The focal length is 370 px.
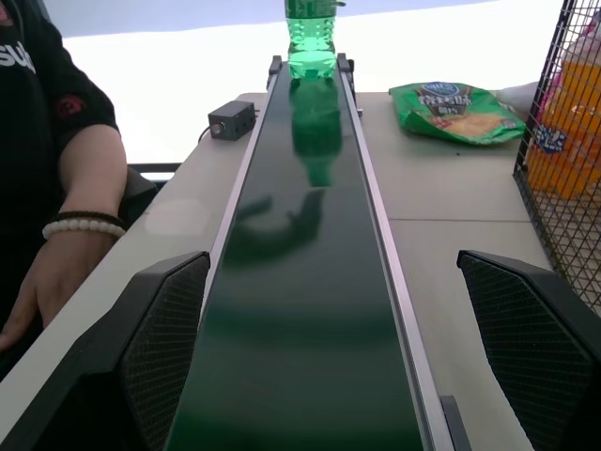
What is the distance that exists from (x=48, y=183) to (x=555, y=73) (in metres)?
0.569

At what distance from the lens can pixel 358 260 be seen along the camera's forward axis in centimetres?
18.4

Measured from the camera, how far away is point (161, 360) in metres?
0.069

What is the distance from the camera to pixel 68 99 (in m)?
0.519

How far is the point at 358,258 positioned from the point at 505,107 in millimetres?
403

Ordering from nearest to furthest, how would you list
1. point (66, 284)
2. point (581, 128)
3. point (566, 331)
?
1. point (566, 331)
2. point (581, 128)
3. point (66, 284)

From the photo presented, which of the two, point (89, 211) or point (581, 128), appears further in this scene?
point (89, 211)

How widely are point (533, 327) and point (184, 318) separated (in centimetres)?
7.1

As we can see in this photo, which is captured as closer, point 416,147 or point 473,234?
point 473,234

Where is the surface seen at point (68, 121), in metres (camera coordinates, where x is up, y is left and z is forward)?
(0.146, 0.324, 0.515)

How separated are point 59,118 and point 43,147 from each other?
6.4cm

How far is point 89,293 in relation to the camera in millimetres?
285

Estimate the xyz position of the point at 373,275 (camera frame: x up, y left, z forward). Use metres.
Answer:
(-0.023, -0.034, 0.174)

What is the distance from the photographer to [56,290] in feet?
1.197

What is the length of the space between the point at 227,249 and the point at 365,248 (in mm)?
72

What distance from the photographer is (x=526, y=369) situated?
7.3 centimetres

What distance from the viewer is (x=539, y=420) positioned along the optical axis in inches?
2.69

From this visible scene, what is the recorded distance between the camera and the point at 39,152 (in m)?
0.462

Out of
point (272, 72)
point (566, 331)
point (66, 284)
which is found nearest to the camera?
point (566, 331)

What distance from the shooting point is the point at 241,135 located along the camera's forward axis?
0.505 meters

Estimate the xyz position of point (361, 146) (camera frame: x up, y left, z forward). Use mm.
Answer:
(63, -48, 292)

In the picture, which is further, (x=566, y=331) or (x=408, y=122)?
(x=408, y=122)

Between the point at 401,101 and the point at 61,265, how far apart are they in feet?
1.490
